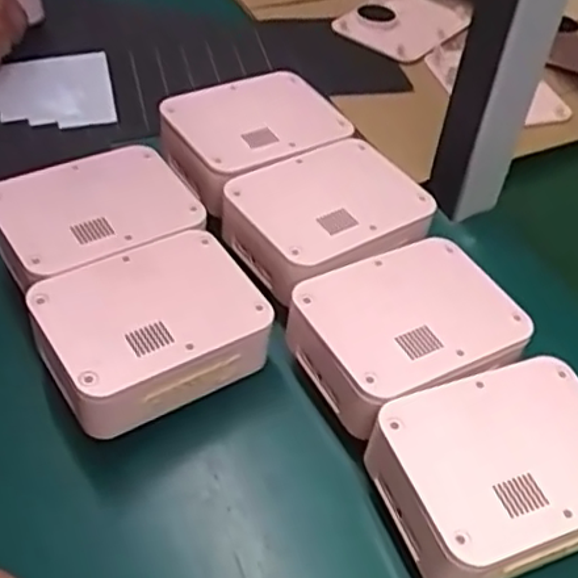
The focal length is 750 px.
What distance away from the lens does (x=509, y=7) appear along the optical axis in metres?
0.451

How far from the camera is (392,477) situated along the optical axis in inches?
15.83

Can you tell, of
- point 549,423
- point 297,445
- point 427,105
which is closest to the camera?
point 549,423

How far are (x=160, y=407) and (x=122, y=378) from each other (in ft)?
0.134

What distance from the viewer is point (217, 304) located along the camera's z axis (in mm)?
462

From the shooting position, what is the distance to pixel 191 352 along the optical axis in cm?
43.8

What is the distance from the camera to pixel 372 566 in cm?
39.8

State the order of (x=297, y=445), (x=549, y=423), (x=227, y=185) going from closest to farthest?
(x=549, y=423), (x=297, y=445), (x=227, y=185)

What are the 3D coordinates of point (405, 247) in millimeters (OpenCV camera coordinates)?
(77, -27, 499)

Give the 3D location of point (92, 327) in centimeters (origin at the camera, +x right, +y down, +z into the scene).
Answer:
(-11.5, 2.3, 44.0)

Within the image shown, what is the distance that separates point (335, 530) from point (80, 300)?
20.2 cm

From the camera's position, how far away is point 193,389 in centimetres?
45.4

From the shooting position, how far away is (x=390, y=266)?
485mm

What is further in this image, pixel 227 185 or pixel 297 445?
pixel 227 185

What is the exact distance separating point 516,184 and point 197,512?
35.4cm

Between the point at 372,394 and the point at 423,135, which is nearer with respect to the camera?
the point at 372,394

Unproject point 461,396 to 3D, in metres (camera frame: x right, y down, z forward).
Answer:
(0.097, 0.060, 0.418)

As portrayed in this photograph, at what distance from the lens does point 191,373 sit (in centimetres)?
44.1

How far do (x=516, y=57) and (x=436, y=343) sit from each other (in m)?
0.193

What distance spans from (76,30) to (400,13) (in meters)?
0.359

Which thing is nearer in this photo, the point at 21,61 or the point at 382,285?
the point at 382,285

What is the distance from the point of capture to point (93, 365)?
0.420 m

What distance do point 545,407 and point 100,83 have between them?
1.806 feet
